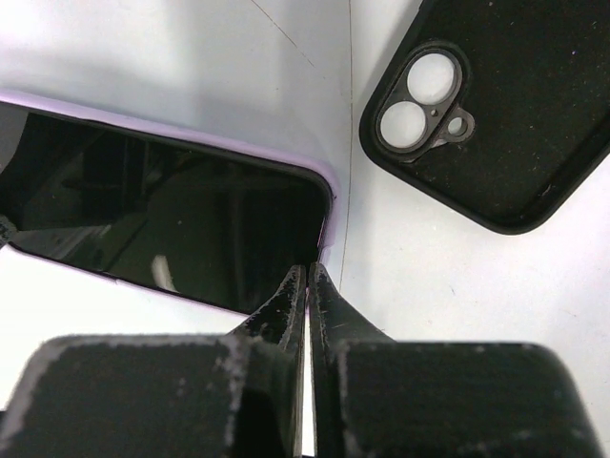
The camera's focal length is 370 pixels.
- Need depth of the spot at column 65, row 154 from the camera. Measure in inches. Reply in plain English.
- The camera sees the spot at column 65, row 154 at a depth of 6.3 inches.
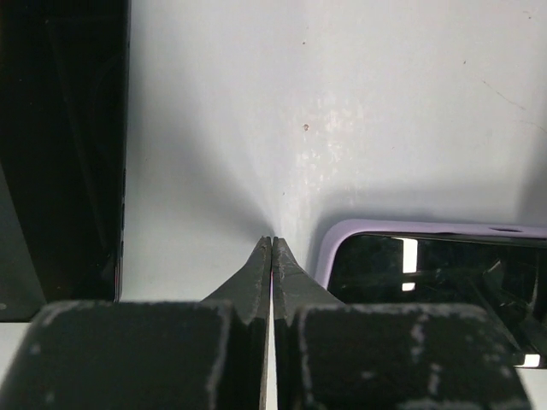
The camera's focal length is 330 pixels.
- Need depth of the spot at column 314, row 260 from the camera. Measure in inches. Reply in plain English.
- The camera sees the spot at column 314, row 260 at a depth of 6.3 inches.
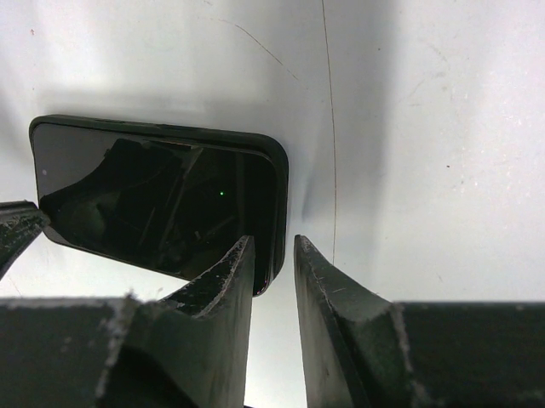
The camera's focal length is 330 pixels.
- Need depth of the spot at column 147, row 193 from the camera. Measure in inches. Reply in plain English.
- The camera sees the spot at column 147, row 193 at a depth of 7.0 inches.
